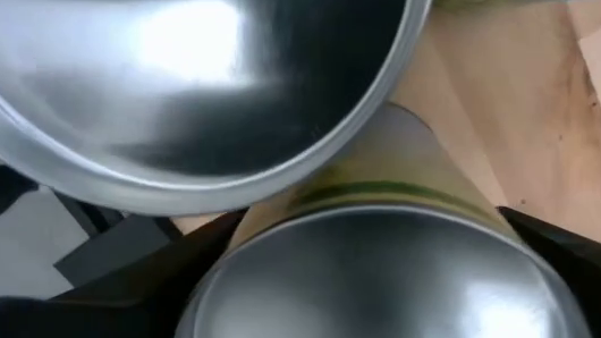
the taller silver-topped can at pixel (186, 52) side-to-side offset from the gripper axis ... Left by 2.9 cm.
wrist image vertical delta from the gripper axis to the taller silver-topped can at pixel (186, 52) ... Up by 5.2 cm.
